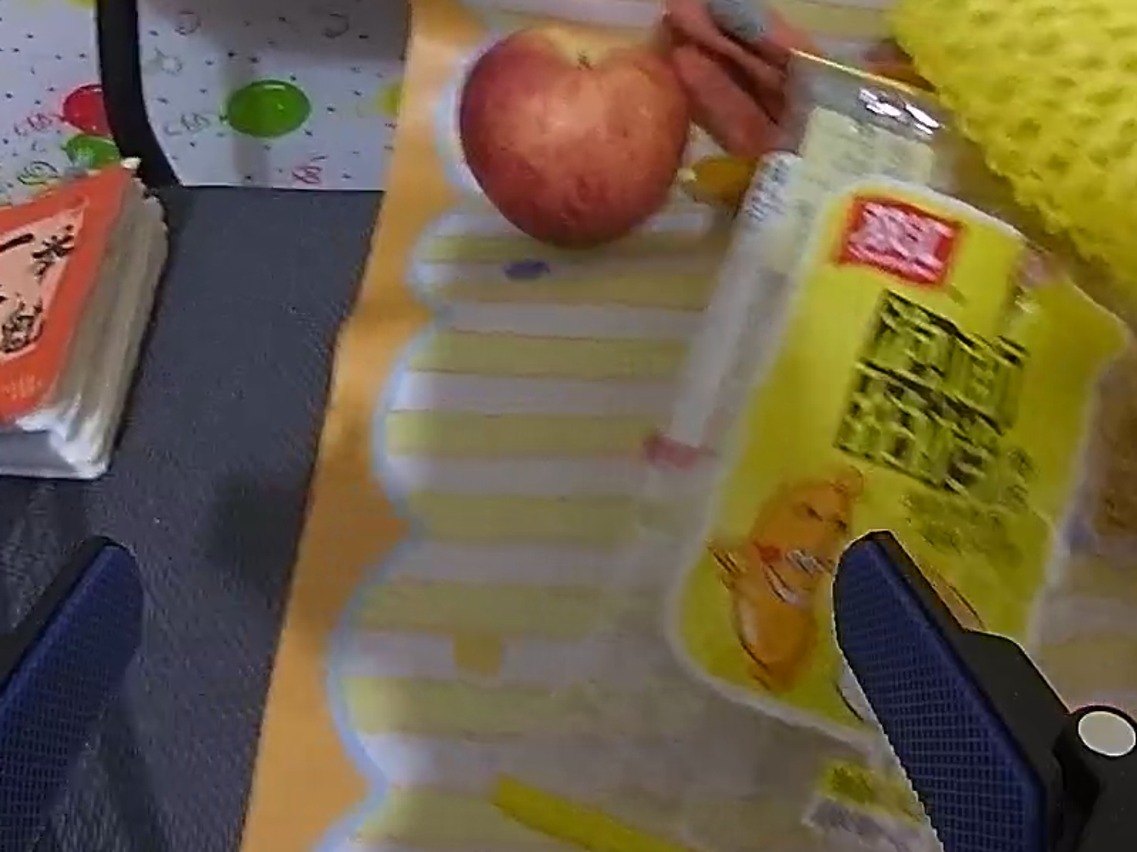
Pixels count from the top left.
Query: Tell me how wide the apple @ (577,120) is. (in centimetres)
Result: 7.2 cm
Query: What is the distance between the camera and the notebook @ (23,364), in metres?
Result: I'd estimate 0.229 m.
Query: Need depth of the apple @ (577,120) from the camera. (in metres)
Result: 0.261 m from the camera.
